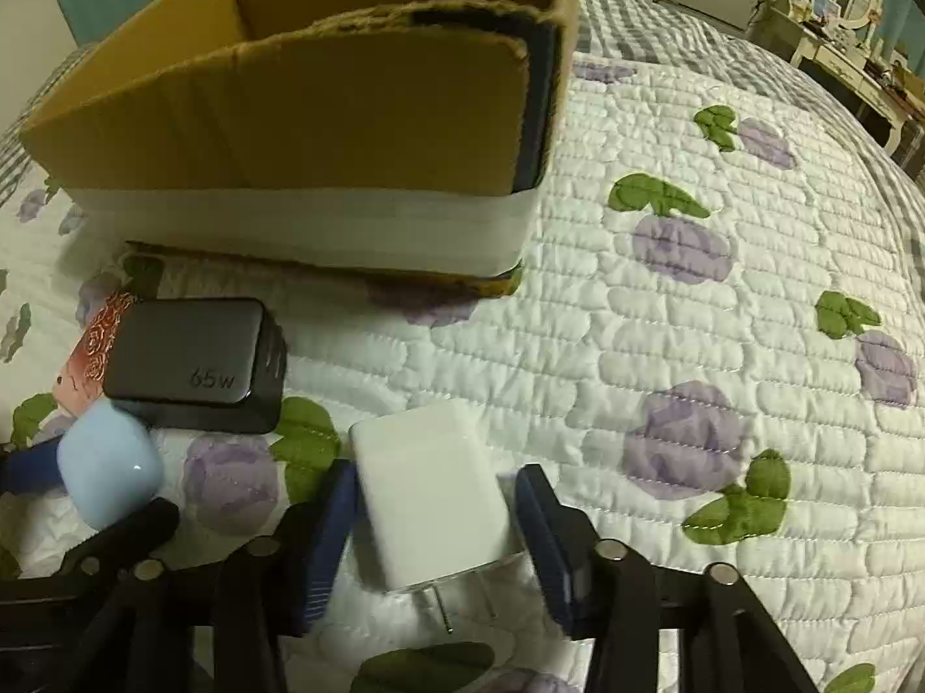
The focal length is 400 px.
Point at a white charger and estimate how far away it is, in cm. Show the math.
Pixel: (439, 515)
Edges: (368, 510), (495, 478)
Span in pixels = sqrt((495 - 368)^2 + (510 - 478)^2) = 131 px
Physical span: about 3.7 cm
Distance = focal length * physical span / span in pixels = 400 * 3.7 / 131 = 11.3 cm
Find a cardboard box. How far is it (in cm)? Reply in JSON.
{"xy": [334, 98], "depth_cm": 6.8}
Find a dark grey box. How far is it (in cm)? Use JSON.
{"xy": [185, 362], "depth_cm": 11.8}
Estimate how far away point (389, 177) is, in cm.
9.1
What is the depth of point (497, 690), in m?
0.088
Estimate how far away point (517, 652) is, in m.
0.096
